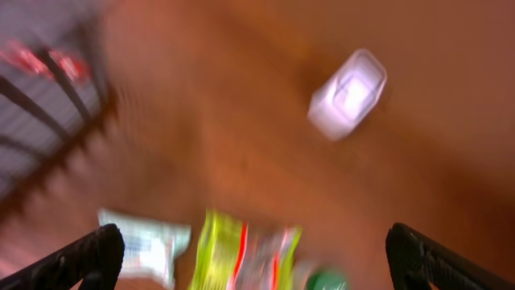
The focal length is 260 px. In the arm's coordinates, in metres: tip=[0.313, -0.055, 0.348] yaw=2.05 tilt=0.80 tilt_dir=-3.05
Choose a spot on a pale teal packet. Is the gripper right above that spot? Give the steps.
Pale teal packet: pixel (156, 240)
Going straight down, the gripper lands at: (174, 222)
Gap right in the image: about -0.025 m
Gap up in the image: about -0.026 m
Image right, in the arm's axes = (cos(yaw), sin(yaw)) = (cos(2.05), sin(2.05)) = (-0.461, 0.887)
Image up, in the arm's axes = (-sin(yaw), cos(yaw)) = (-0.887, -0.461)
Move = gap right * image right + gap up * image up = -0.025 * (-0.461, 0.887) + (-0.026) * (-0.887, -0.461) = (0.035, -0.010) m
New position = tip + move = (0.313, -0.055) + (0.035, -0.010) = (0.348, -0.065) m
Length of the move = sqrt(0.035^2 + (-0.010)^2) = 0.036 m
Lined up (within 0.02 m)? 0.036 >= 0.02, so no
